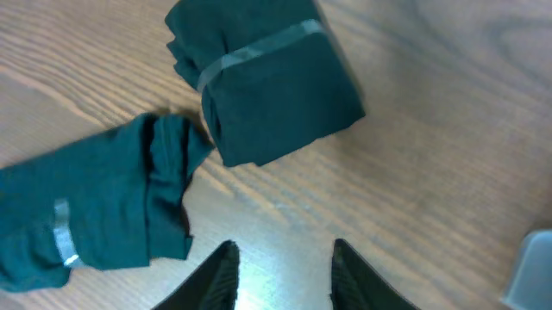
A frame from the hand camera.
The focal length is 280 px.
Which side would I find the green garment at [117, 176] on relative to my fingers, left or right?
Left.
Along the viewing direction, how far away is the green garment at [117, 176]? A rough figure will do.
24 cm.
